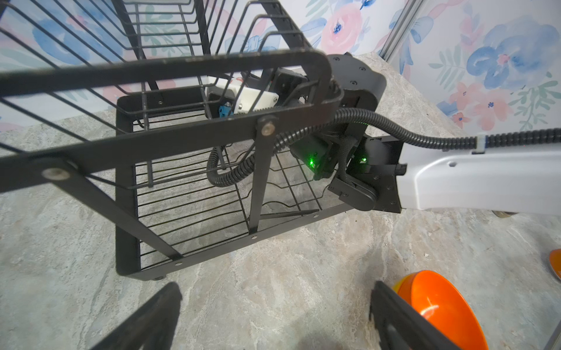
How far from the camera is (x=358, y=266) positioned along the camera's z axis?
325mm

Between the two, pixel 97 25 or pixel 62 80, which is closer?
pixel 62 80

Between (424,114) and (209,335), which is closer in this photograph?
(209,335)

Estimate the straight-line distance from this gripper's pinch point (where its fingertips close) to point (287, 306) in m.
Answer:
0.23

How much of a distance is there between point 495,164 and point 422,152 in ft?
0.17

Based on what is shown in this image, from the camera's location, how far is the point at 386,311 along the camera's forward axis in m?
0.08

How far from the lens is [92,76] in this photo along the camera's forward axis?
0.07 meters

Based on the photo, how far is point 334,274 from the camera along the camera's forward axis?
0.31 m

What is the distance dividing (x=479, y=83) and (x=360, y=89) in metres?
0.61

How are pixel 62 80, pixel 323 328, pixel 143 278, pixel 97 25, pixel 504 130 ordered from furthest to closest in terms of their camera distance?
pixel 504 130 → pixel 97 25 → pixel 323 328 → pixel 143 278 → pixel 62 80

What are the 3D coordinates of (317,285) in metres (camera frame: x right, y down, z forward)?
(0.064, 0.153, 0.301)

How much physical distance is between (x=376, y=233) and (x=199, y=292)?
0.31m

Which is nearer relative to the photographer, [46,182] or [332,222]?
[46,182]

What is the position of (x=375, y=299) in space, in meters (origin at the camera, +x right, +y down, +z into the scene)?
(0.046, 0.051, 0.090)

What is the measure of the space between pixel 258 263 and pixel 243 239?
2.19 inches

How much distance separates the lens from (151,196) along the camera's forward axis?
1.074 ft

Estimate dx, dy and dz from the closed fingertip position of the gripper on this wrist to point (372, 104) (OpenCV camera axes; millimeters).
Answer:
(90, -116, 87)

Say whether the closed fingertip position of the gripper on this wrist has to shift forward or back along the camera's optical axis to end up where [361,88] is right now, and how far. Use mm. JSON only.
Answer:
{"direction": "forward", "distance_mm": 83}

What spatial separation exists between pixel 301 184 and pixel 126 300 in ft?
1.01

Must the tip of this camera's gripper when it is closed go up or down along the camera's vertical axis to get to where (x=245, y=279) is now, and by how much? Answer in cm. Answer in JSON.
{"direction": "down", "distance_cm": 8.8}

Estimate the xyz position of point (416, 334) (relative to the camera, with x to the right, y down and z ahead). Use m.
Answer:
(0.046, 0.048, 0.064)

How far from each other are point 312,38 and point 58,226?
63.7cm

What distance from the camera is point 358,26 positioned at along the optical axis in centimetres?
56.7

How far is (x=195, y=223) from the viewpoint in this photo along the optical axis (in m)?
0.32

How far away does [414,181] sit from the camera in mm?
192

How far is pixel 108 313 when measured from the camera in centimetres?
25.0

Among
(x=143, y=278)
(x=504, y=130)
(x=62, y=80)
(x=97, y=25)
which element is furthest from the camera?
(x=504, y=130)
